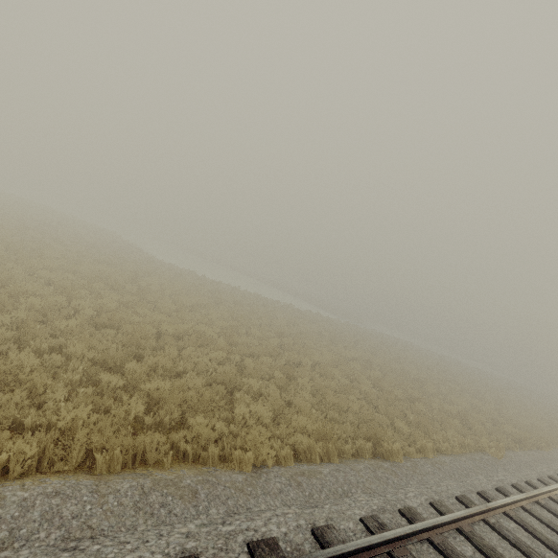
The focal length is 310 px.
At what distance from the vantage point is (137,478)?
4415 millimetres

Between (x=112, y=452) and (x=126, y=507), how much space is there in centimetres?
123

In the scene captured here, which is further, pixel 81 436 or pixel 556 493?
pixel 556 493

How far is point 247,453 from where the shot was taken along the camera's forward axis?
220 inches

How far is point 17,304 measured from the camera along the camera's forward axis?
896 cm

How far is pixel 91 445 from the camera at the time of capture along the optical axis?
187 inches

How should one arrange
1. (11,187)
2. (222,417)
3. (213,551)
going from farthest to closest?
(11,187)
(222,417)
(213,551)

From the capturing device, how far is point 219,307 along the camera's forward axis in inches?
776

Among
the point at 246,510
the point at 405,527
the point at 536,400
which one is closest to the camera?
the point at 246,510

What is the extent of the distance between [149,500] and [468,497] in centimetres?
688

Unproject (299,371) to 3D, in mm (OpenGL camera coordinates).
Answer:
(799, -3724, -12423)

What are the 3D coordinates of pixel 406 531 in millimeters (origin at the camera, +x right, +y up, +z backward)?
(1950, -3876, -4847)

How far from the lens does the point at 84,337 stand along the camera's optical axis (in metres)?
8.11

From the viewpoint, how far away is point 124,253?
26296mm

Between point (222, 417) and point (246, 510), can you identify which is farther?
point (222, 417)

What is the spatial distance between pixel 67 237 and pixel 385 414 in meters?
24.8

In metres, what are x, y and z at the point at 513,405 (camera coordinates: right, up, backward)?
(18.26, -9.87, -24.76)

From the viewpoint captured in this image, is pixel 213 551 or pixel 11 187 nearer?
pixel 213 551

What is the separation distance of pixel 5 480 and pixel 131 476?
1507 mm
